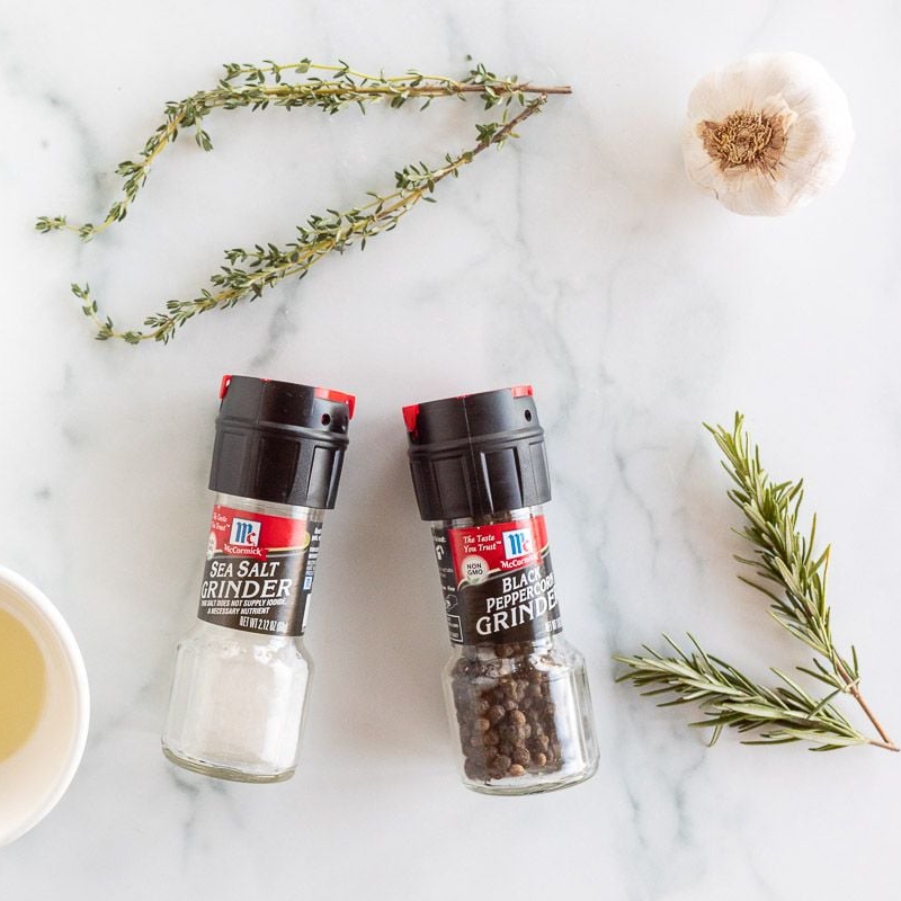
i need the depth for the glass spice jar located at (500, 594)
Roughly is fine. 46 cm
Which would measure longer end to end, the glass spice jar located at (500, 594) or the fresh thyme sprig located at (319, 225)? The fresh thyme sprig
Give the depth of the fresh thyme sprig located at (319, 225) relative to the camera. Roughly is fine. 49 cm
